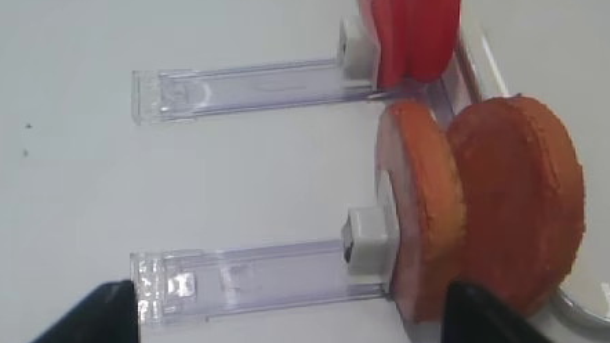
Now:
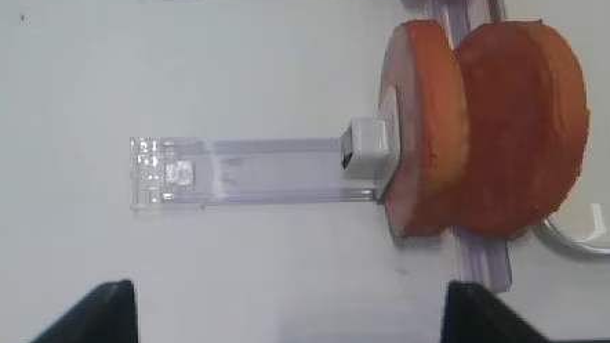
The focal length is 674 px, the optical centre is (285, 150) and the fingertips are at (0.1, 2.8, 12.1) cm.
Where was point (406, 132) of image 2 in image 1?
[404, 214]
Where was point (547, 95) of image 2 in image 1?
[537, 155]
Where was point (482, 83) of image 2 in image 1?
[472, 160]
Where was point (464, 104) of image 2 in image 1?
[454, 167]
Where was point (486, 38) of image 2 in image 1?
[470, 118]
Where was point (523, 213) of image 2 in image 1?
[535, 278]
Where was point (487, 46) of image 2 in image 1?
[473, 125]
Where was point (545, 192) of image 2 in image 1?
[553, 253]
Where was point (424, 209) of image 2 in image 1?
[430, 279]
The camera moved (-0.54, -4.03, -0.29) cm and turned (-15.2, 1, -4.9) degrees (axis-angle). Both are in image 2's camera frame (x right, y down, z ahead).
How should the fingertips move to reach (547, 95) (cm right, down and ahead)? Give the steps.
Match in image 1: (537, 155)
Lens distortion: small
Without the rotation = (537, 155) rotated by (15.2, -1, 4.9) degrees = (537, -5)
Parallax in y = -5 - 95 = -100 px
Pixels from centre = -5 - 150 = -155 px
Depth = (focal length * move down - pixels from centre * move ahead) / parallax = (674 * (-4.03) - (-155) * (-0.29)) / (-100) = (-2716.22 - 44.95) / (-100) = -2761.17 / (-100) = 27.6 cm
Right of the camera = (x - centre x) * depth / focal length = (547 - 285) * 27.6 / 674 = 10.7 cm
Down from the camera = (y - centre y) * depth / focal length = (95 - 150) * 27.6 / 674 = -2.3 cm
Offset = (right, down, depth) - fingertips = (10.7, -2.3, 27.6) - (0.1, 2.8, 12.1) = (10.6, -5.1, 15.5) cm
Is that point where the fingertips would close? no
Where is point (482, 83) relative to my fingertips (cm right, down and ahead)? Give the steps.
Match in image 1: (472, 160)
Lens distortion: small
Without the rotation = (472, 160) rotated by (15.2, -1, 4.9) degrees = (471, -6)
Parallax in y = -6 - 83 = -89 px
Pixels from centre = -6 - 150 = -156 px
Depth = (focal length * move down - pixels from centre * move ahead) / parallax = (674 * (-4.03) - (-156) * (-0.29)) / (-89) = (-2716.22 - 45.24) / (-89) = -2761.46 / (-89) = 31.0 cm
Right of the camera = (x - centre x) * depth / focal length = (482 - 285) * 31.0 / 674 = 9.1 cm
Down from the camera = (y - centre y) * depth / focal length = (83 - 150) * 31.0 / 674 = -3.1 cm
Offset = (right, down, depth) - fingertips = (9.1, -3.1, 31.0) - (0.1, 2.8, 12.1) = (9.0, -5.9, 18.9) cm
Is that point where the fingertips would close? no
